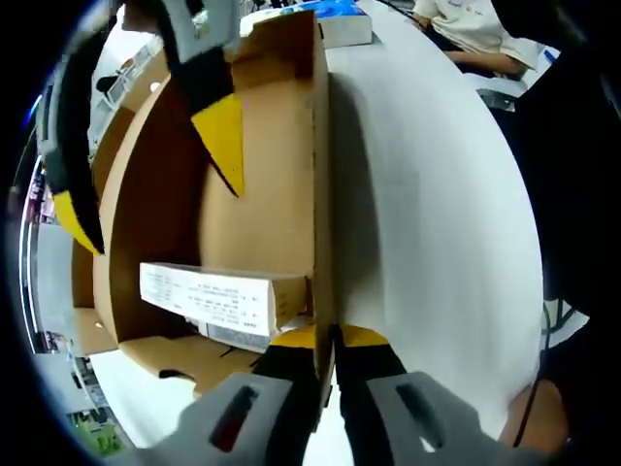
The estimated depth of the spot at 277,116 from the camera is 18.5cm.
In this image, the depth of the spot at 291,349 is roughly 7.9cm.
Comparing how far the spot at 276,372 and the spot at 164,298 are from the camera, the nearer is the spot at 276,372.
